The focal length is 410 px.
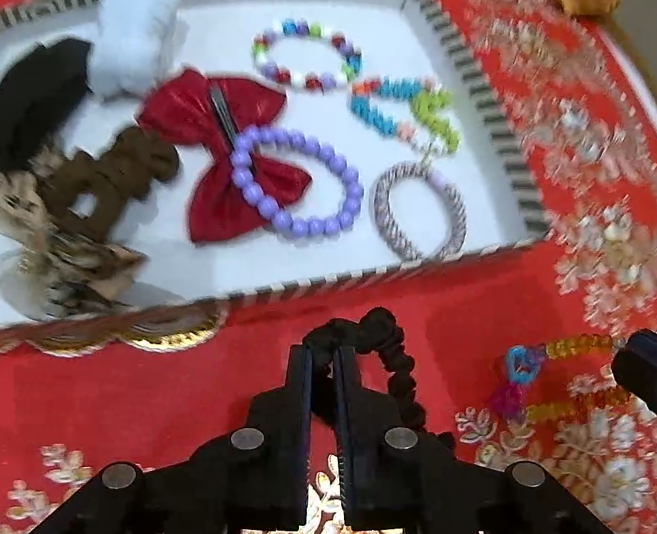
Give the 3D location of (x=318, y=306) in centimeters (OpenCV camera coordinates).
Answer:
(-0.5, 1.9, 20.1)

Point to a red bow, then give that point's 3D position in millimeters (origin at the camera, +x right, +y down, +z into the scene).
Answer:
(230, 139), at (-48, -63, 195)

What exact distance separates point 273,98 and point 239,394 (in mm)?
161

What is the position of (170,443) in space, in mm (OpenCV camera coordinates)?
(-71, 80, 164)

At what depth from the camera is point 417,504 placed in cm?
6.2

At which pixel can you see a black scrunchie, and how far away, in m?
[395, 353], 0.148 m

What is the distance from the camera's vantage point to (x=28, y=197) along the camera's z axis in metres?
0.159

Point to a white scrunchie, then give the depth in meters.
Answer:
[137,38], 0.187 meters

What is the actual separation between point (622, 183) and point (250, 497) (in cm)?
37.7

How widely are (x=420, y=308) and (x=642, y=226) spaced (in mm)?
245

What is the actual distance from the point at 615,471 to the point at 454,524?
0.824ft

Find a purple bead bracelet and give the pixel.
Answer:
(318, 186)

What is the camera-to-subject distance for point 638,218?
286mm

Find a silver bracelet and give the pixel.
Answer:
(418, 209)

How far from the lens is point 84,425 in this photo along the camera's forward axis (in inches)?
6.18

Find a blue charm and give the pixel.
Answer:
(522, 363)

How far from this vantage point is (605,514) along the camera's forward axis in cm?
19.5

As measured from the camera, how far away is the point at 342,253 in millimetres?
209

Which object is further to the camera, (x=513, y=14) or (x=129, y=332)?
(x=513, y=14)

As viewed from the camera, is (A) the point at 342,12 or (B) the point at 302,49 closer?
(B) the point at 302,49

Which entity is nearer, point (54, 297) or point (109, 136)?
point (54, 297)

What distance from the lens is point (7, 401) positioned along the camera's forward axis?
5.87 inches

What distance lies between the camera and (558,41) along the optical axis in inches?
13.82
